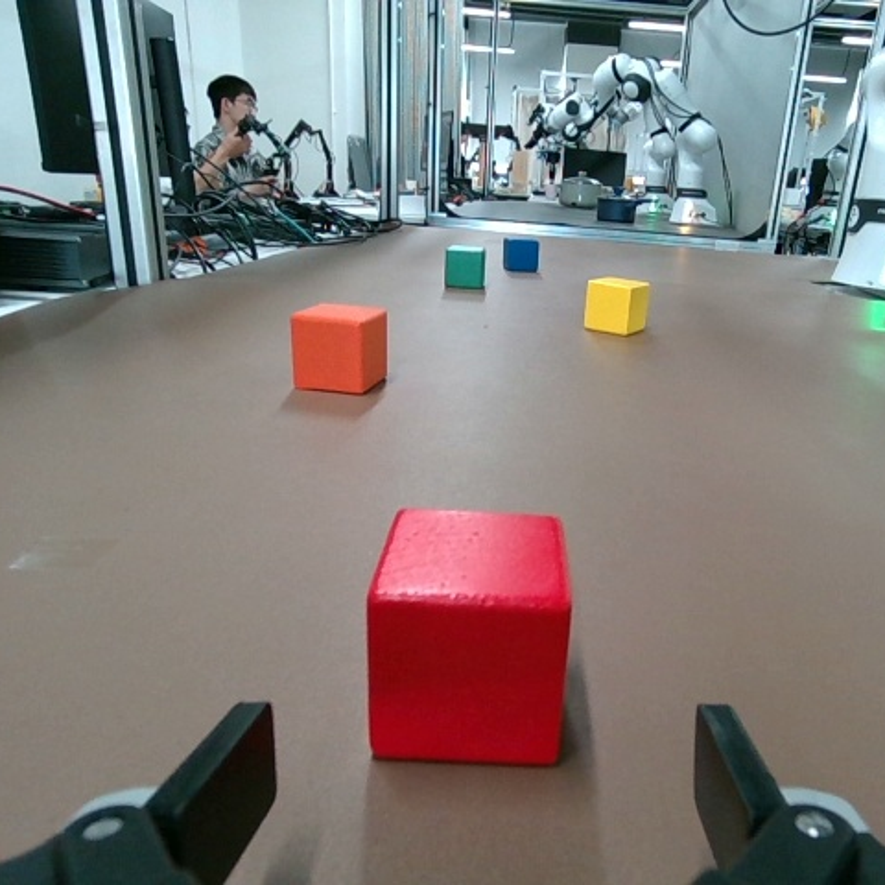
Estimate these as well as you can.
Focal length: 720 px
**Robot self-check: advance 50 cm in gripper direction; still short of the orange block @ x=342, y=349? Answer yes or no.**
No

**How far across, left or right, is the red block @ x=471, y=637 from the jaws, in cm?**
0.4 cm to the left

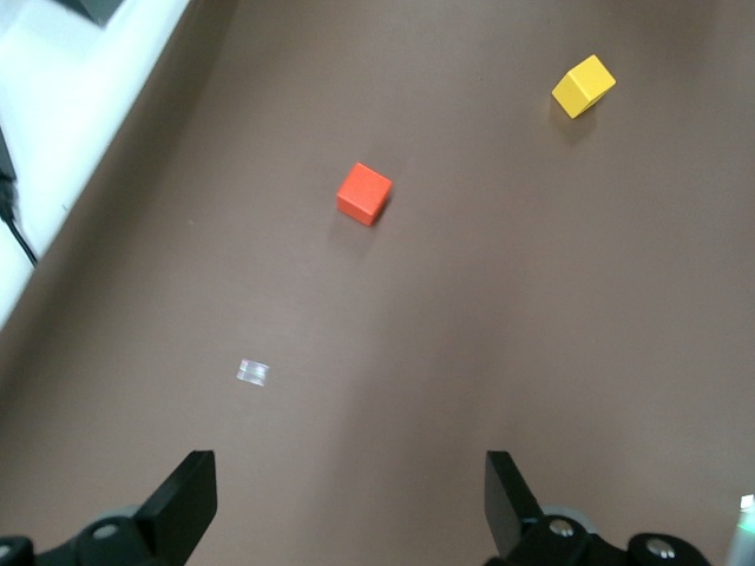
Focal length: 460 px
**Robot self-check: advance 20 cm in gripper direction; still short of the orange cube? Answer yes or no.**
Yes

